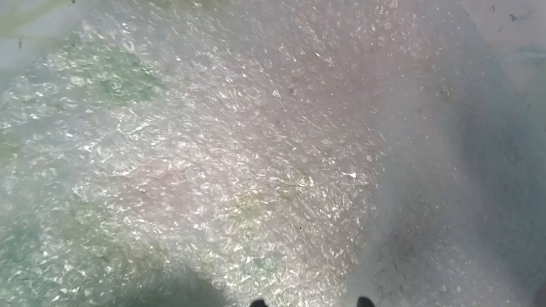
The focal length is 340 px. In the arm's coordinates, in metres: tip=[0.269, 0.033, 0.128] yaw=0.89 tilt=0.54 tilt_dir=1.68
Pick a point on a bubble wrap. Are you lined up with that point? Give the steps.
Bubble wrap: at (276, 133)
Going straight down, the gripper lands at: (235, 180)
Gap right in the picture: about 0.025 m
Gap up in the picture: about 0.024 m
Picture right, in the arm's axes = (cos(yaw), sin(yaw)) = (cos(0.89), sin(0.89)) = (0.629, 0.777)
Picture up, in the arm's axes = (-sin(yaw), cos(yaw)) = (-0.777, 0.629)
Move = gap right * picture right + gap up * picture up = 0.025 * (0.629, 0.777) + 0.024 * (-0.777, 0.629) = (-0.003, 0.035) m
Target = tip + move = (0.269, 0.033) + (-0.003, 0.035) = (0.266, 0.068) m
Distance to move = sqrt((-0.003)^2 + 0.035^2) = 0.035 m
Lined up (within 0.02 m)? 0.035 >= 0.02, so no
